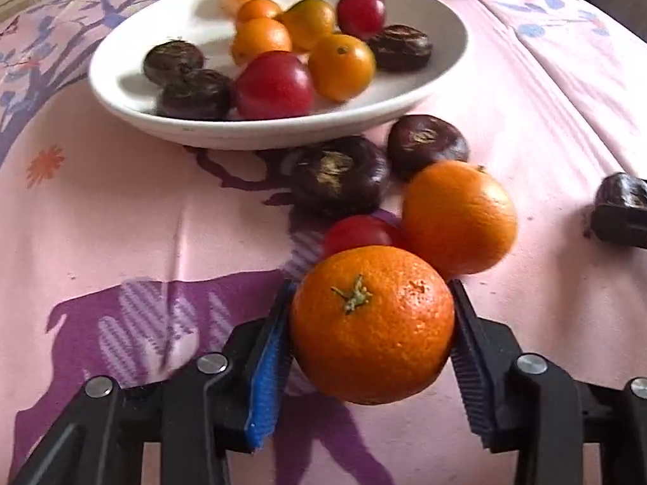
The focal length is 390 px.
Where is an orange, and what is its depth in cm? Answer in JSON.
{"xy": [374, 313], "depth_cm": 9.0}
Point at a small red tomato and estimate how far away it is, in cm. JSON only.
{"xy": [274, 86], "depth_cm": 16.9}
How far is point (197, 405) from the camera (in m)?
0.06
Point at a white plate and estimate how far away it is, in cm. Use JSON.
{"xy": [193, 14], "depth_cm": 29.0}
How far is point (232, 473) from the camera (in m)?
0.10
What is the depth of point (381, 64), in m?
0.24
